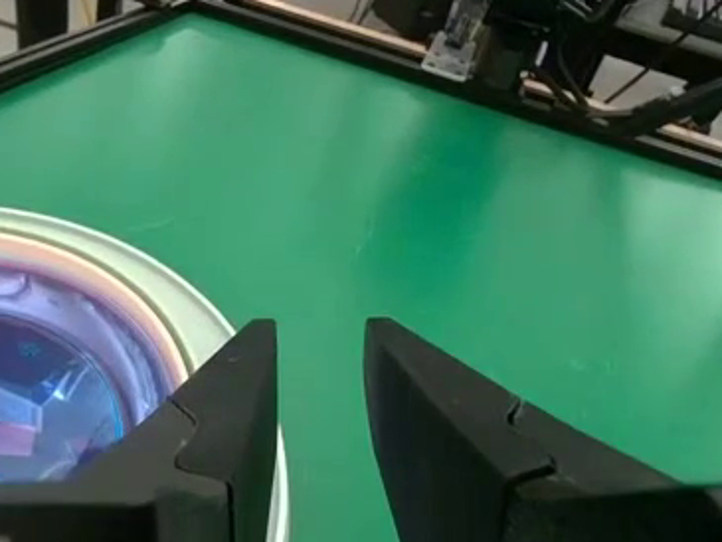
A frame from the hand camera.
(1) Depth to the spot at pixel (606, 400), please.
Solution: 0.364 m
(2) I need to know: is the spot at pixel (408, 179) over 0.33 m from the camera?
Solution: yep
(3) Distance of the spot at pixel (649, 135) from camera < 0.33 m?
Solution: nope
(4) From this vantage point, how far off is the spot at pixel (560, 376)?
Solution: 0.370 m
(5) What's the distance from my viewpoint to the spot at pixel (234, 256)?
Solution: 0.368 m
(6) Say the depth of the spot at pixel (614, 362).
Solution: 0.394 m
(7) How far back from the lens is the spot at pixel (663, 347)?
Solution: 0.424 m
